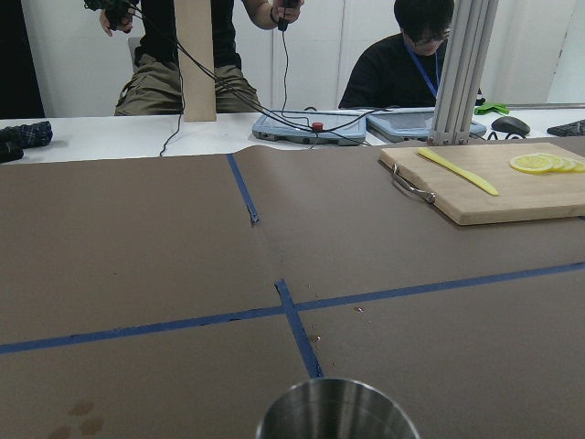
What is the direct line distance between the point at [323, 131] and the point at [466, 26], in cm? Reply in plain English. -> 46.0 centimeters or so.
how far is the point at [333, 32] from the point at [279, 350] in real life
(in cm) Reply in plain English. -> It comes to 253.7 centimeters.
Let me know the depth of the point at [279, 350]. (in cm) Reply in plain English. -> Its depth is about 31.4 centimeters.
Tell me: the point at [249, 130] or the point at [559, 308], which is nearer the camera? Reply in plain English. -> Going with the point at [559, 308].
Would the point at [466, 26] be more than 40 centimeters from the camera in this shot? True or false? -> True.
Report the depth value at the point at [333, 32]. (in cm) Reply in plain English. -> Depth: 252.5 centimeters.
